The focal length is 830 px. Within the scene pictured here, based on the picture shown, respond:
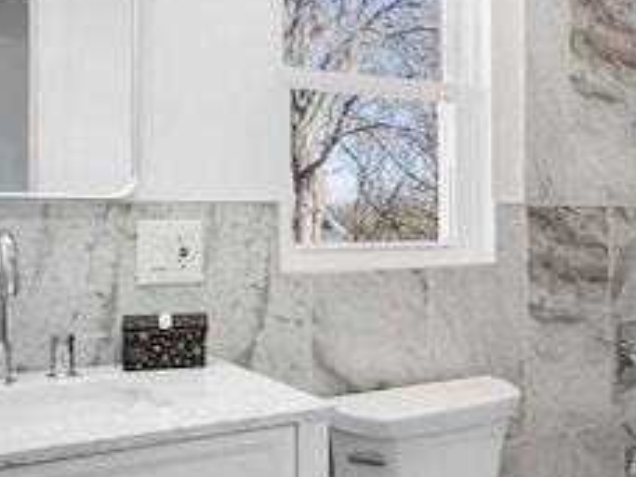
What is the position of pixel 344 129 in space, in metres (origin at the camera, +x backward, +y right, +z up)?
(-2.31, 0.09, 0.30)

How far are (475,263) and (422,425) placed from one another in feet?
1.77

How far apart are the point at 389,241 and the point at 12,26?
1003 mm

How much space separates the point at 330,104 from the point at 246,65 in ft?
1.53

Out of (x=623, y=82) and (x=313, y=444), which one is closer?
(x=313, y=444)

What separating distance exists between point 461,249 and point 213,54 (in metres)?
0.78

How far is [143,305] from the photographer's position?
1742 mm

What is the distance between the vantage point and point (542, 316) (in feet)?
7.10

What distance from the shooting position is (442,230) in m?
2.21

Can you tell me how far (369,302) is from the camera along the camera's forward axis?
196cm

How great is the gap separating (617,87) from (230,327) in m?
1.29

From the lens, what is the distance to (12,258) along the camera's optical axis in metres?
1.63

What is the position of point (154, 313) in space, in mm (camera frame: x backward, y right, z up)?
(-1735, -304, -150)

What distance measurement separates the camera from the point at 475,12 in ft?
7.13

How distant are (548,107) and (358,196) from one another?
57cm

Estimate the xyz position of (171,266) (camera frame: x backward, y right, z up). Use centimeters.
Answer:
(-176, -28, -6)

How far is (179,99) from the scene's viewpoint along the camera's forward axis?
71.0 inches

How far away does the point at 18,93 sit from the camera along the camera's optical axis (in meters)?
1.68

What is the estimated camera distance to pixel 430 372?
202 cm

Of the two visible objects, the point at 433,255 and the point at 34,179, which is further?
the point at 433,255

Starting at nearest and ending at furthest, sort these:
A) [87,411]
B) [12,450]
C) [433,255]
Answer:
[12,450] < [87,411] < [433,255]

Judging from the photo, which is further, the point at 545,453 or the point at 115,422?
the point at 545,453

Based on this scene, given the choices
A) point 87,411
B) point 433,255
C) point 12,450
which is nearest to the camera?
point 12,450
